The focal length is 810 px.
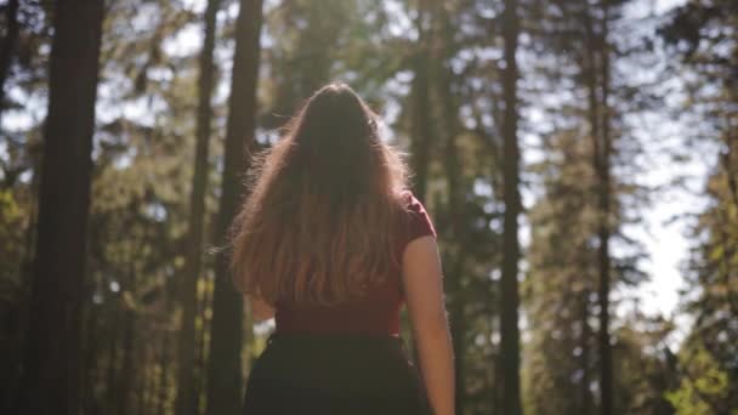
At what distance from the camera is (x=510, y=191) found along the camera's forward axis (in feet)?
50.7

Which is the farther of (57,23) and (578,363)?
(578,363)

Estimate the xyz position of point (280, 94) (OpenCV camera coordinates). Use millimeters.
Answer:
(-2062, -2659, 18875)

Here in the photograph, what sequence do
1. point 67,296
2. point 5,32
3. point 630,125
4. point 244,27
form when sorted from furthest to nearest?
point 630,125 → point 5,32 → point 244,27 → point 67,296

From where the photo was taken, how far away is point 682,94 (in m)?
17.7

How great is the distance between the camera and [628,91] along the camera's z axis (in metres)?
19.6

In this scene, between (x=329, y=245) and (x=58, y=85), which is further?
(x=58, y=85)

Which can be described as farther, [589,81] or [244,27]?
[589,81]

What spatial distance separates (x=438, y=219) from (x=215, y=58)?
10785 mm

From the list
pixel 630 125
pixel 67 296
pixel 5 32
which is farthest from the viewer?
pixel 630 125

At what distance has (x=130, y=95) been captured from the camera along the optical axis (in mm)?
15891

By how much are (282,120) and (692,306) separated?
9.73 m

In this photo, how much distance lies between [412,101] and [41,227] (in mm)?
15353

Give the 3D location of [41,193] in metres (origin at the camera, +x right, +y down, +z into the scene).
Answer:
(-3.02, -0.13, 7.44)

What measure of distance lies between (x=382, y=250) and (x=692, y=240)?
15.2m

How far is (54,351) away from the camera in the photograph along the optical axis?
7.22 meters

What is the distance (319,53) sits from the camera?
19.5 metres

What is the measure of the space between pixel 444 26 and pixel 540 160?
4.55 meters

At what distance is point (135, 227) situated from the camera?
26422 mm

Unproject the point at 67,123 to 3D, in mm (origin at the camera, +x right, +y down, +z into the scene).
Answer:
(-2824, -790, 7543)

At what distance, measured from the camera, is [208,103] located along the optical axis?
619 inches

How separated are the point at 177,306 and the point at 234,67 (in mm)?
23625

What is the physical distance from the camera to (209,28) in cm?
1475
